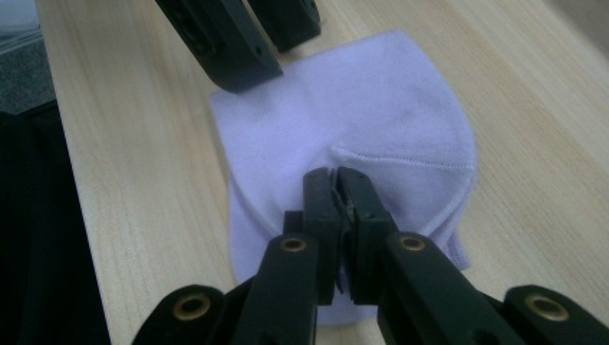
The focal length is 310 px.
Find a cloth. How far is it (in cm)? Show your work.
Location: (359, 122)
Edge pixels: (230, 176), (474, 144)
Span in pixels = sqrt((474 - 230)**2 + (176 - 144)**2) = 246 px
True span ~ 7.8 cm
Distance = focal length * true span / span in pixels = 310 * 7.8 / 246 = 9.8 cm
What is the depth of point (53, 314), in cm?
17.6
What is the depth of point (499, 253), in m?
0.112
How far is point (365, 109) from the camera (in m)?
0.105
